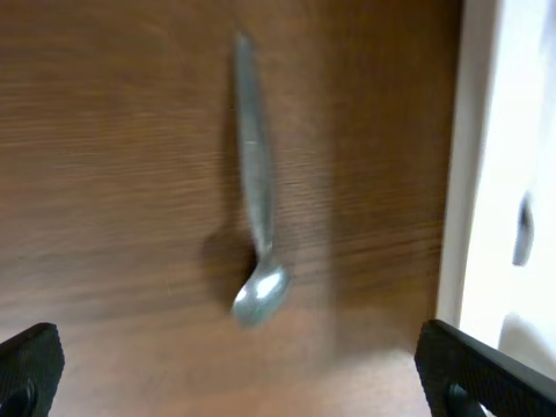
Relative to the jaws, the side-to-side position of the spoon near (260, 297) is 0.4 in to the right.
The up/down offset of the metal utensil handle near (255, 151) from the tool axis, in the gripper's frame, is 0.9 in up.
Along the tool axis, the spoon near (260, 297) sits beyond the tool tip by 2.8 in.
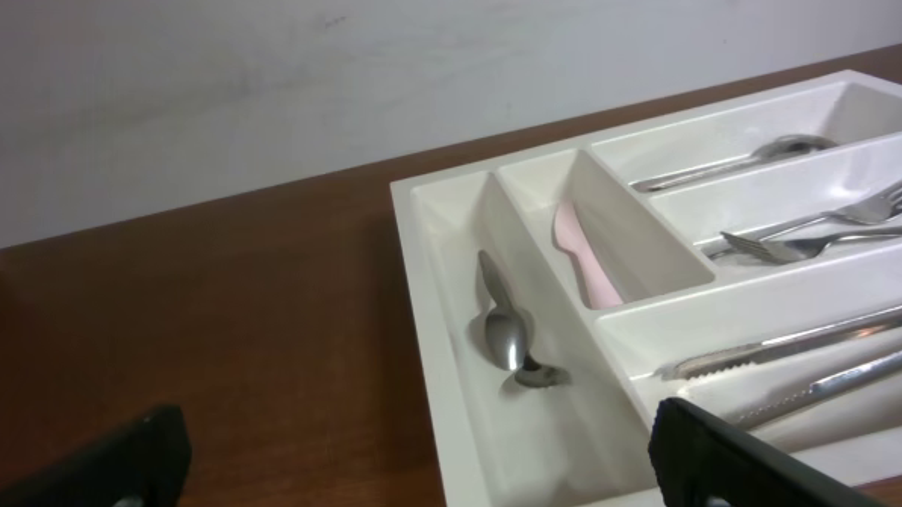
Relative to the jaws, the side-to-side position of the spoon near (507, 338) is 2.1 in to the right.
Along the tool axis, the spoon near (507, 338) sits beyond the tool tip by 7.4 in.
